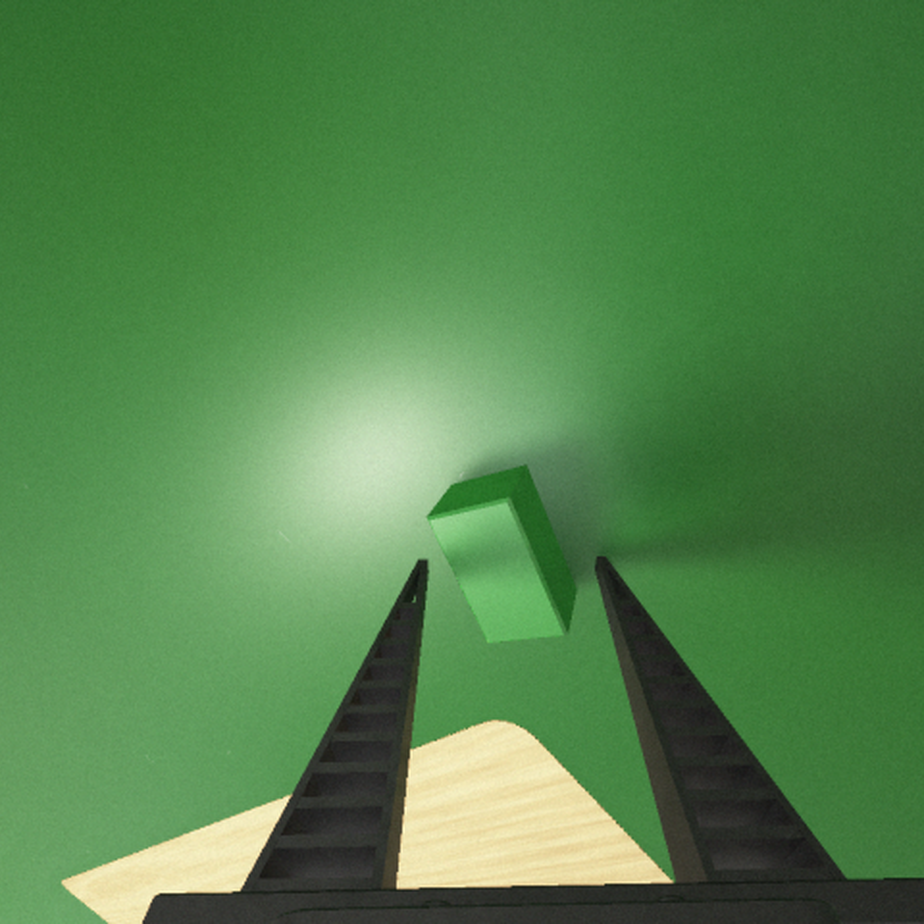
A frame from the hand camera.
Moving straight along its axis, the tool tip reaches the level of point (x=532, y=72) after 2.5 cm.
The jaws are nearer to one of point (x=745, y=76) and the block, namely the block.
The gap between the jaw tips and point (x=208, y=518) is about 13.7 cm.
